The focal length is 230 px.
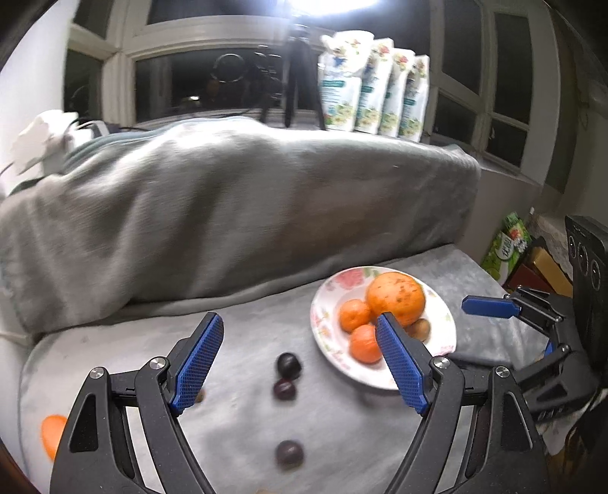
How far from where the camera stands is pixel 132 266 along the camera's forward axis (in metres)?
0.198

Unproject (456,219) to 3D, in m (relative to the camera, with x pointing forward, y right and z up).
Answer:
(0.396, 0.318, 0.067)

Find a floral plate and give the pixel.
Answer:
(323, 334)

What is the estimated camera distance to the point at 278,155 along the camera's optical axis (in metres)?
0.214

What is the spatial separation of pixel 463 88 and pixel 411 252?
1.582 meters

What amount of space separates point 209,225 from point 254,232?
0.049 m

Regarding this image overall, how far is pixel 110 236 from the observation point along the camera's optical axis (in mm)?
177

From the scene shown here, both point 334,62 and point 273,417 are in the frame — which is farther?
point 334,62

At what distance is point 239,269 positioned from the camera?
0.898 feet

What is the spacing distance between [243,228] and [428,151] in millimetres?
293

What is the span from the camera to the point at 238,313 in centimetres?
27.4

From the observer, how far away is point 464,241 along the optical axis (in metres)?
0.498

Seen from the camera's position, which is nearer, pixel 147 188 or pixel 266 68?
pixel 147 188

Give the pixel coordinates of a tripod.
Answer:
[300, 76]

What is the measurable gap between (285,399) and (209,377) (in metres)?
0.080

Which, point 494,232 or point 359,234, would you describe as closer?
point 359,234

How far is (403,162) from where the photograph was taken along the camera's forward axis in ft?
0.910

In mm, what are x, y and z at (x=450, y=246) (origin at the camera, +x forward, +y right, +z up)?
(427, 323, 15)

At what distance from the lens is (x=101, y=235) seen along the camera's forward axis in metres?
0.171

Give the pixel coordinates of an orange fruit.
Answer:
[51, 434]
